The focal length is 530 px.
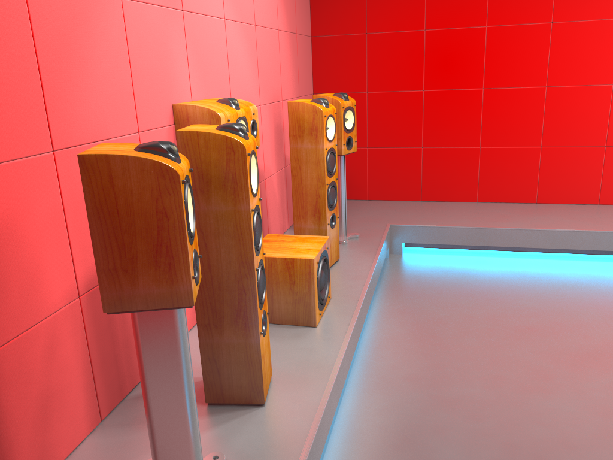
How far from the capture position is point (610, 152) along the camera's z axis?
444 cm

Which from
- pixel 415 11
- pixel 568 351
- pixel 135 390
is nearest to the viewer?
pixel 135 390

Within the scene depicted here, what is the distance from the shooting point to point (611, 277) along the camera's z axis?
3698 mm

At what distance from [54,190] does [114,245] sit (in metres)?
0.53

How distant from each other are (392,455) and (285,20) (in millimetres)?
3167

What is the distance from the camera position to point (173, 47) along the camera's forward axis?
2.38 metres

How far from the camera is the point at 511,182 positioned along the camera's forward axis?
471cm

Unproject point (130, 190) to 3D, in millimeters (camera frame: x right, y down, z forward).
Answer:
(-420, -94, 1268)

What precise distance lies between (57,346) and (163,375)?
47 cm

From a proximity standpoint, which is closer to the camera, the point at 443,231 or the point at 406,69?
the point at 443,231

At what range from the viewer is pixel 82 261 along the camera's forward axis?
72.0 inches

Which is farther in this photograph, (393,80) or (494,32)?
(393,80)

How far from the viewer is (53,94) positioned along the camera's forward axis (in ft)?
5.46

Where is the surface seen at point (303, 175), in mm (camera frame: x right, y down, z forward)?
(-20, -330, 3233)

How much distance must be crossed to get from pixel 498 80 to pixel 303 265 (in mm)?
2934

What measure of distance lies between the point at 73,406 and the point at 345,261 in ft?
6.65

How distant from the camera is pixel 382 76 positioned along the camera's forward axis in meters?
4.71

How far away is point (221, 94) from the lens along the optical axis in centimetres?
291

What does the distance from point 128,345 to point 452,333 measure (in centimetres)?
178

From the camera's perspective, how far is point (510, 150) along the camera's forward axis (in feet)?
15.2

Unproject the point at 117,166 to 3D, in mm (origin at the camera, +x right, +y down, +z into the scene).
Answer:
(-444, -150, 1249)

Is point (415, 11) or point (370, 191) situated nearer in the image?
point (415, 11)

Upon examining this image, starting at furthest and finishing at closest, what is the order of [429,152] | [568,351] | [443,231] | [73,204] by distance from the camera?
[429,152], [443,231], [568,351], [73,204]
